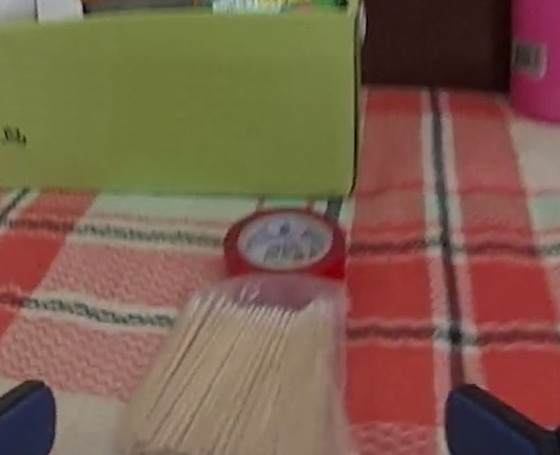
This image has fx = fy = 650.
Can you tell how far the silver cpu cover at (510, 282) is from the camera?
Silver cpu cover not found.
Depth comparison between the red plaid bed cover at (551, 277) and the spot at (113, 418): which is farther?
The red plaid bed cover at (551, 277).
